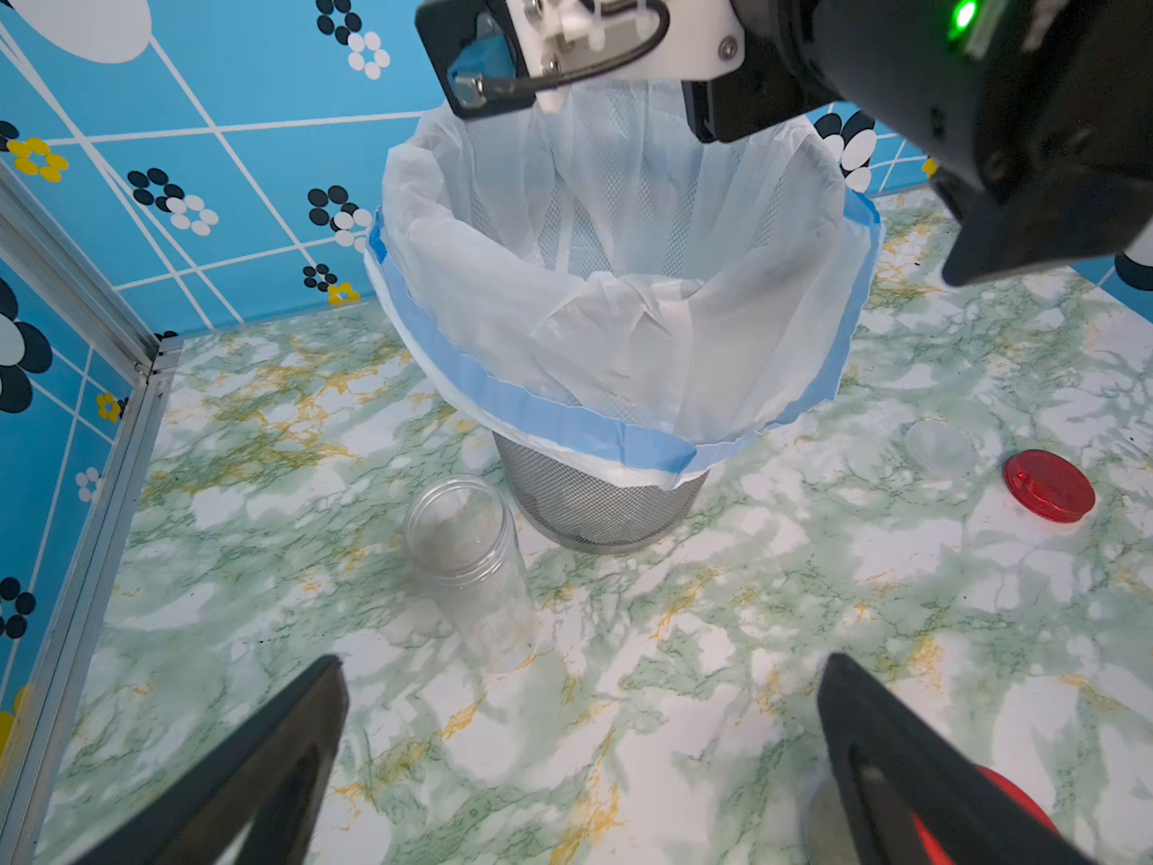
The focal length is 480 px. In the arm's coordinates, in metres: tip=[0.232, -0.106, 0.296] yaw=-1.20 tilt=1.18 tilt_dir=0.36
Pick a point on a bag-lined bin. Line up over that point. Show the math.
Bag-lined bin: at (576, 419)
Where the gripper would land: (571, 800)
Offset right in the picture ≈ 0.004 m
Offset up in the picture ≈ 0.131 m
Picture right, in the arm's axes = (cos(yaw), sin(yaw)) = (cos(-1.20), sin(-1.20)) = (0.362, -0.932)
Picture up, in the arm's axes = (-sin(yaw), cos(yaw)) = (0.932, 0.362)
Move = offset right × picture right + offset up × picture up = 0.004 × (0.362, -0.932) + 0.131 × (0.932, 0.362) = (0.124, 0.044) m
Target = tip + move = (0.232, -0.106) + (0.124, 0.044) = (0.356, -0.062) m
Distance to move = √(0.124² + 0.044²) = 0.132 m
Lined up to begin with (within 0.02 m)? 0.132 ≥ 0.02, so no
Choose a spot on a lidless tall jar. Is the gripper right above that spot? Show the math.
Lidless tall jar: at (468, 568)
Where the gripper would land: (571, 800)
Offset right in the picture ≈ -0.048 m
Offset up in the picture ≈ 0.070 m
Picture right, in the arm's axes = (cos(yaw), sin(yaw)) = (cos(-1.20), sin(-1.20)) = (0.362, -0.932)
Picture up, in the arm's axes = (-sin(yaw), cos(yaw)) = (0.932, 0.362)
Move = offset right × picture right + offset up × picture up = -0.048 × (0.362, -0.932) + 0.070 × (0.932, 0.362) = (0.048, 0.070) m
Target = tip + move = (0.232, -0.106) + (0.048, 0.070) = (0.280, -0.036) m
Distance to move = √(0.048² + 0.070²) = 0.085 m
Lined up (within 0.02 m)? 0.085 ≥ 0.02, so no
